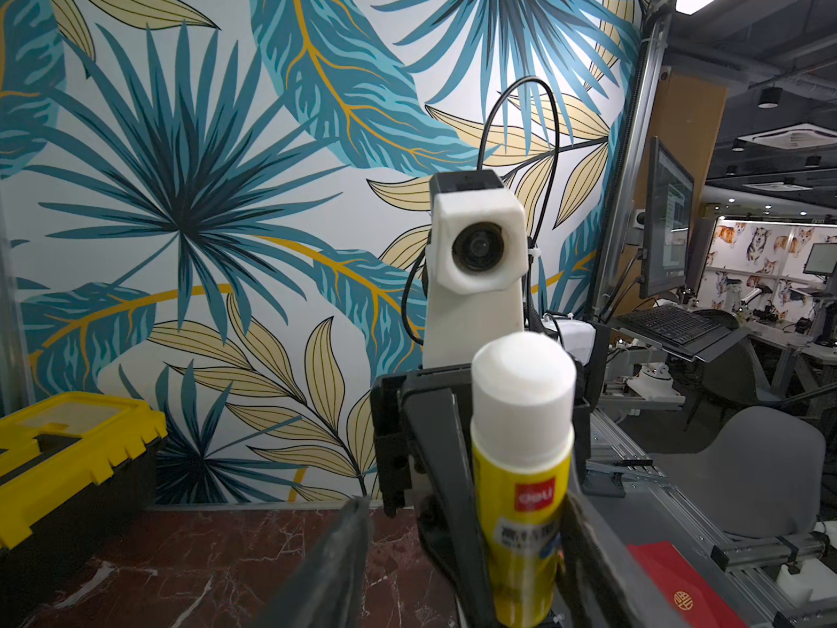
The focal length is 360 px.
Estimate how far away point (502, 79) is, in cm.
62.3
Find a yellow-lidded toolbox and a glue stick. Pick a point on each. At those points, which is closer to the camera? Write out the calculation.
Yellow-lidded toolbox: pixel (53, 473), depth ≈ 45.1 cm
Glue stick: pixel (523, 369), depth ≈ 8.0 cm
Depths: 8.0 < 45.1
Answer: glue stick
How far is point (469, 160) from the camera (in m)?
0.644
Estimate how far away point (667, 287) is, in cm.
67.0
